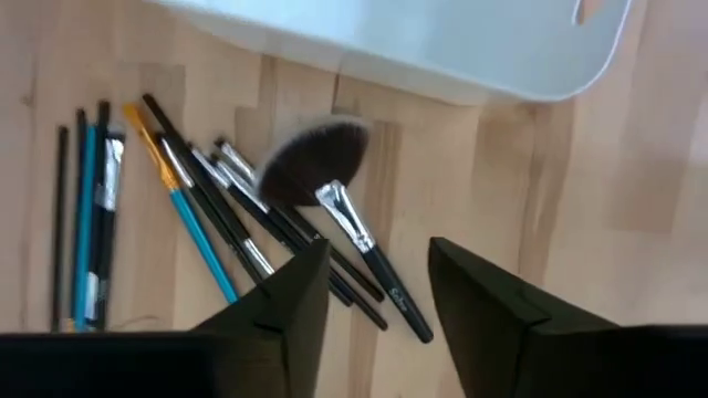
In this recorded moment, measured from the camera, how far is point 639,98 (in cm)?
21.3

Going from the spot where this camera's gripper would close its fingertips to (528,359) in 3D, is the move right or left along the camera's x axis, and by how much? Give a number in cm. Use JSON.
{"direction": "right", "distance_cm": 1.9}

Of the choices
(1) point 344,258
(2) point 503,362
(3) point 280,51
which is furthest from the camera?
(1) point 344,258

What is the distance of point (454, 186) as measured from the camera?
21.8 cm

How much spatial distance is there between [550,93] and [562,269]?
136mm

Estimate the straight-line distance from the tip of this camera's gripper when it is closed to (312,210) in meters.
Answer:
0.12

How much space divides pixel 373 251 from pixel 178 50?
164 millimetres

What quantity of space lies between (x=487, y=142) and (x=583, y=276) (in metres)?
0.11

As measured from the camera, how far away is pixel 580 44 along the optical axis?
0.15 metres

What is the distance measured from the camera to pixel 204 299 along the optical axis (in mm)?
224

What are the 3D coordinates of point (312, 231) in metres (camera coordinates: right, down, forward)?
(-0.024, 0.019, 0.219)

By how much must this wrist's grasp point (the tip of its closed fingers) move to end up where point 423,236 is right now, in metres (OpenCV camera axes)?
(0.033, 0.004, 0.112)

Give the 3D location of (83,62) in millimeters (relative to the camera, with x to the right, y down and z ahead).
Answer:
(-156, -80, 208)

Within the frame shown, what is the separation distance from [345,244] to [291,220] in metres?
0.04

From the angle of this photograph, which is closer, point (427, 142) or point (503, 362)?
point (503, 362)

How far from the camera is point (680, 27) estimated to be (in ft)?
0.68

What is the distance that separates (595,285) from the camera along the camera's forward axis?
226mm

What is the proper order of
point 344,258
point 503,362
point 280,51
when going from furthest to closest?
point 344,258
point 280,51
point 503,362

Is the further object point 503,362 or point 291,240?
point 291,240

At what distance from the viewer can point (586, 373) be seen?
0.156 ft

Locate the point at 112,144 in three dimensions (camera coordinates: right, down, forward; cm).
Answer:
(-14.2, -3.3, 21.2)

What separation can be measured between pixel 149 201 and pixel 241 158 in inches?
2.46

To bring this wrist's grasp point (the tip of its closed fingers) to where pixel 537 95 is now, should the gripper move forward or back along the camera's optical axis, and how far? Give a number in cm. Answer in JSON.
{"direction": "forward", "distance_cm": 2.4}

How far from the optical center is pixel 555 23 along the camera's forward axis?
168mm

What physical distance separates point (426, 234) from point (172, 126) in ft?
0.54

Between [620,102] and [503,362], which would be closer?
[503,362]

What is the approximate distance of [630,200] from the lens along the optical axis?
220 mm
